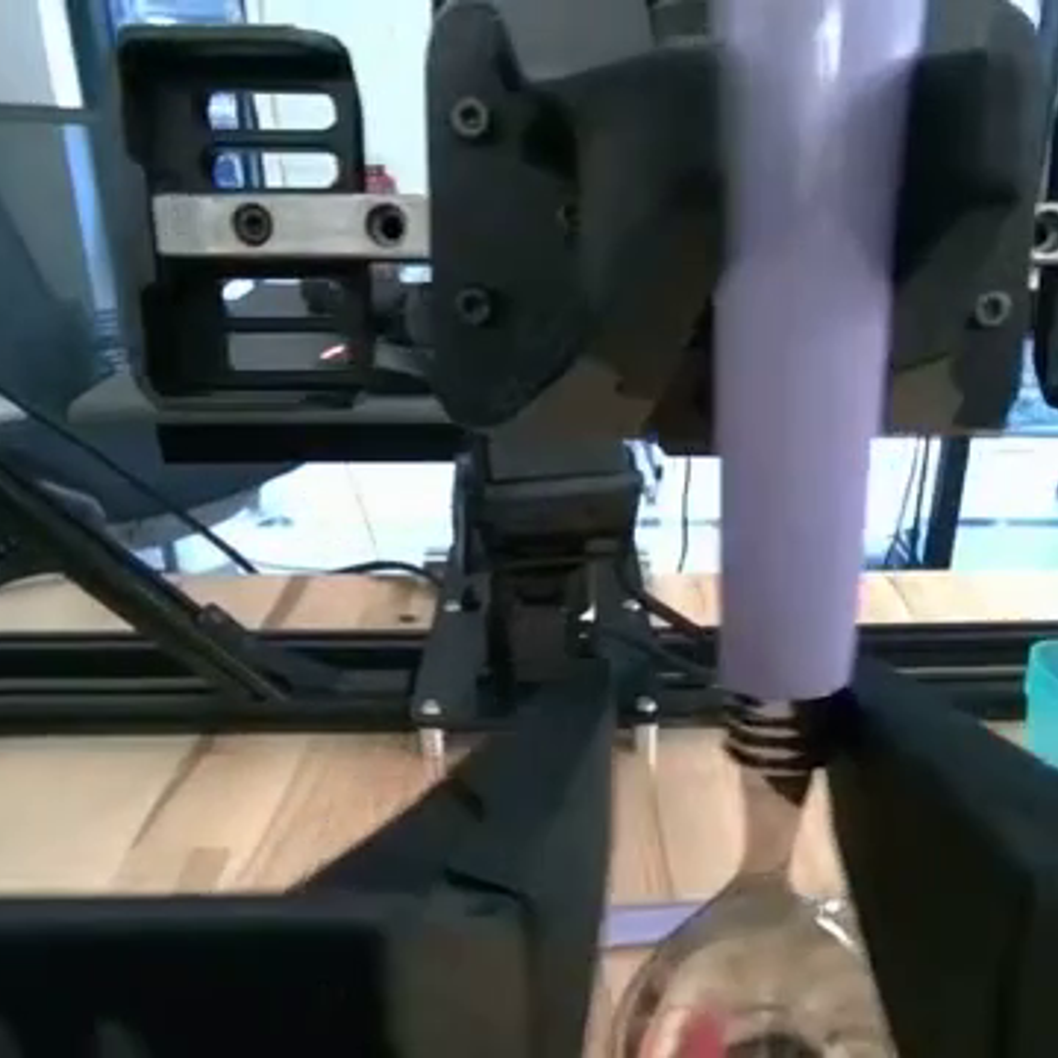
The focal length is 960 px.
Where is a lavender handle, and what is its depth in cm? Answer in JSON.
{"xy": [818, 48], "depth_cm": 7.3}
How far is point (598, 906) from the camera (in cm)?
8.7
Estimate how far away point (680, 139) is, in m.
0.078
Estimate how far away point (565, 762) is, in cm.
7.6
